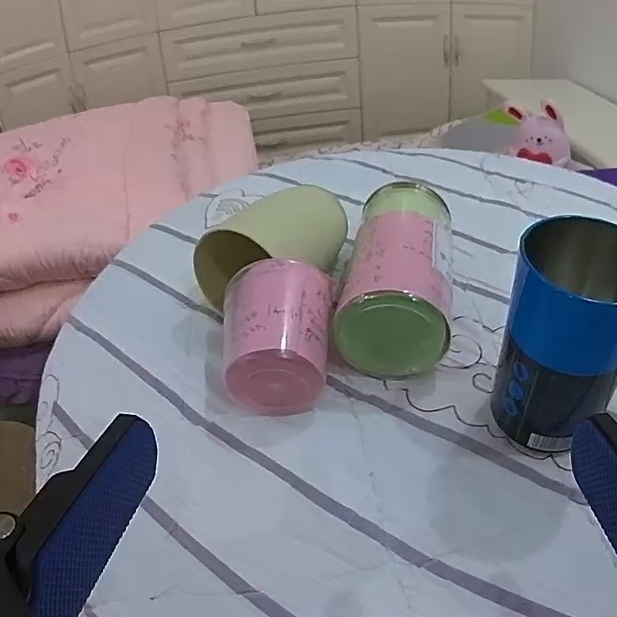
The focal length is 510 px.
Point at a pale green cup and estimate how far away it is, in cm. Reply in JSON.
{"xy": [270, 239], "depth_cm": 30.6}
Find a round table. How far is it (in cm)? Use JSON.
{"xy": [372, 554], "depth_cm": 20.4}
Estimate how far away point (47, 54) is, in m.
1.634
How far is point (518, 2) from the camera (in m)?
1.897
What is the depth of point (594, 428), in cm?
9.9
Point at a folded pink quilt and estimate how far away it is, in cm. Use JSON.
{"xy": [45, 218], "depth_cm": 82.0}
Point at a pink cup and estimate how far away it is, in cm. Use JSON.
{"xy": [278, 345], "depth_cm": 25.1}
